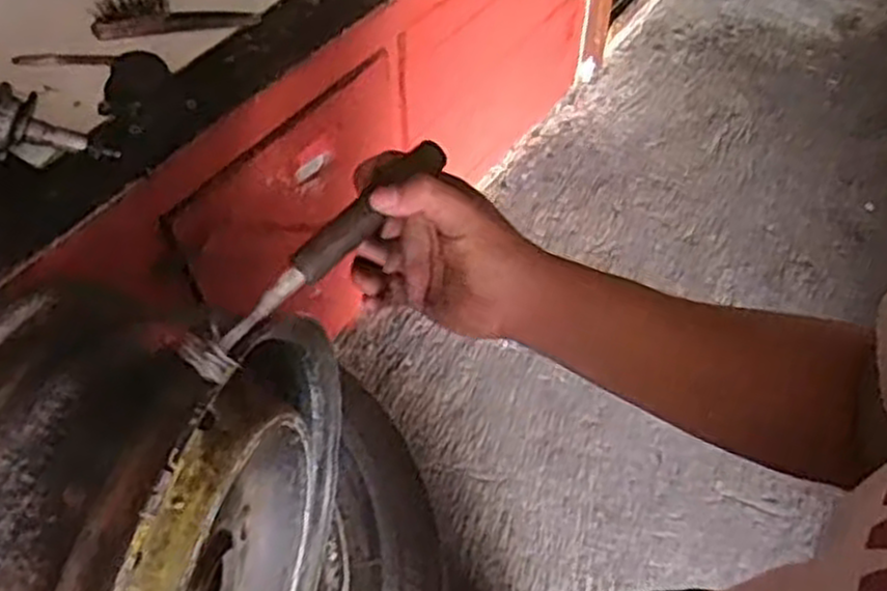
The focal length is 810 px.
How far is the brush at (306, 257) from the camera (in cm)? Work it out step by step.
Opposite edges: (195, 370), (431, 141)
Physical size across the line of sight ~ 17.7 cm
Apparent size = sqrt((431 - 195)**2 + (370 - 141)**2) = 329 px
Distance = focal length * physical size / apparent size = 810 * 17.7 / 329 = 43.6 cm
